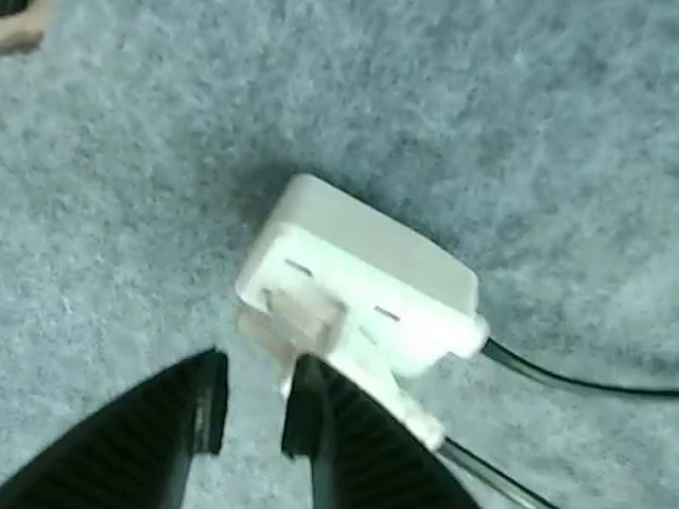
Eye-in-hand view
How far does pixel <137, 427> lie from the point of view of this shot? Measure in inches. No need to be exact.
4in.

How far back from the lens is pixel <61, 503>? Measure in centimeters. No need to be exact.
8cm.

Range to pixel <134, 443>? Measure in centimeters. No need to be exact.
9cm.

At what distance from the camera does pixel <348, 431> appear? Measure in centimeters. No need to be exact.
10cm.

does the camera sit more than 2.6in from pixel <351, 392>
Yes.

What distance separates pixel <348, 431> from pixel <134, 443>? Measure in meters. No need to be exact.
0.03m.

